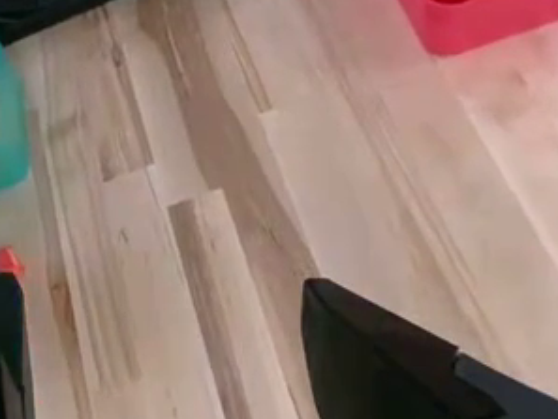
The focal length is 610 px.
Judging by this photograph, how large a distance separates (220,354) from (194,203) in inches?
4.43

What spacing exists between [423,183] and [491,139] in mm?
54

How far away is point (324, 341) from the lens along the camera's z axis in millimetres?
98

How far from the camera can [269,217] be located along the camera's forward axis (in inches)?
17.29

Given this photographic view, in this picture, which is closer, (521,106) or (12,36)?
(521,106)

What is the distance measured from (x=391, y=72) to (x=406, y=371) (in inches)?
16.55

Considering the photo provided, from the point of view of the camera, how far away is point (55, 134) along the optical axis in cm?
49.3

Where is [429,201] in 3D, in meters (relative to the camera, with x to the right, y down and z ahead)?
(0.097, -0.005, 0.429)

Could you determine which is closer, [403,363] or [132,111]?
[403,363]

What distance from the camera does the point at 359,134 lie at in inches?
17.92

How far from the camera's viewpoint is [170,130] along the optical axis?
478 mm

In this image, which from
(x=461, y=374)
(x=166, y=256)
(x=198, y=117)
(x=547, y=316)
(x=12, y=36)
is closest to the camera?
(x=461, y=374)

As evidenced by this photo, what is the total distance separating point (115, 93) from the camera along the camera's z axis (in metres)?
0.501

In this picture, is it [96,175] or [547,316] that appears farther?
[96,175]

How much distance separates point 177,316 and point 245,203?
94 mm

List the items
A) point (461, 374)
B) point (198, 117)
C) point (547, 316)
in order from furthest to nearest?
1. point (198, 117)
2. point (547, 316)
3. point (461, 374)

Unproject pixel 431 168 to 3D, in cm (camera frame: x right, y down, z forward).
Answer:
(10.1, -2.8, 43.8)

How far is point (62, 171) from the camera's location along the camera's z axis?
1.566ft

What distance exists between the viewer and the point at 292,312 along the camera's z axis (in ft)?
1.350

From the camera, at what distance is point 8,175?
1.537 feet

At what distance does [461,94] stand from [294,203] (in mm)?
141

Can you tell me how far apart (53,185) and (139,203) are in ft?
0.262

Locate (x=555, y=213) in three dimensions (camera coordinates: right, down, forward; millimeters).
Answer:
(170, 2, 416)
